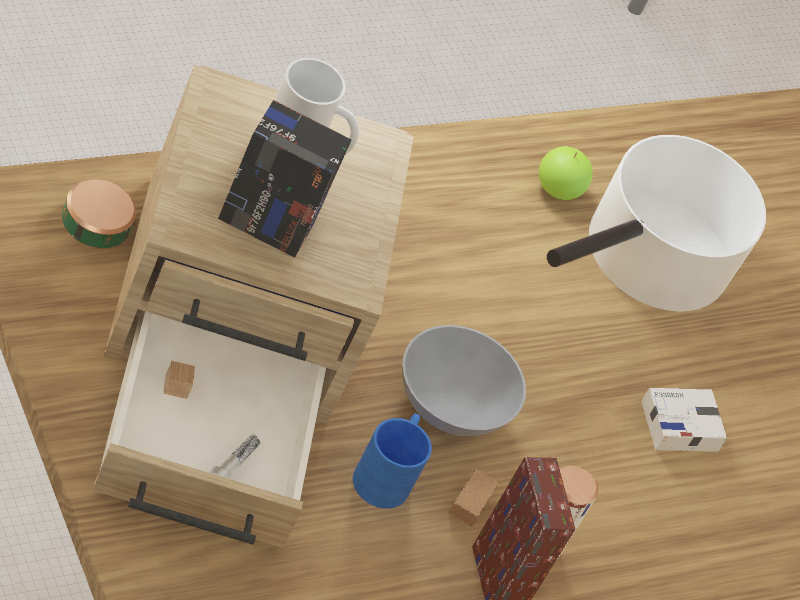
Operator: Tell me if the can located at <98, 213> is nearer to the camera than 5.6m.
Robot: yes
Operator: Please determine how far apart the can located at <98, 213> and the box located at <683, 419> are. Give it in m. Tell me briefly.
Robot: roughly 0.75m
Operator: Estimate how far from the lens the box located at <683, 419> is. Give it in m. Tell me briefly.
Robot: It's 3.60m away.
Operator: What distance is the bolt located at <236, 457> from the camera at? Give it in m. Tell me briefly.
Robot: Estimated at 3.33m.
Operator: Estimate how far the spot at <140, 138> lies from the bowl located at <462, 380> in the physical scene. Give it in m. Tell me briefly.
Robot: They're about 1.25m apart.
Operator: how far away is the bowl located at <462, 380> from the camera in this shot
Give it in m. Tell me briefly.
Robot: Roughly 3.56m from the viewpoint.
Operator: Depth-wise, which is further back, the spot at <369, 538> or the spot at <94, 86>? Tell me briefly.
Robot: It's the spot at <94, 86>.
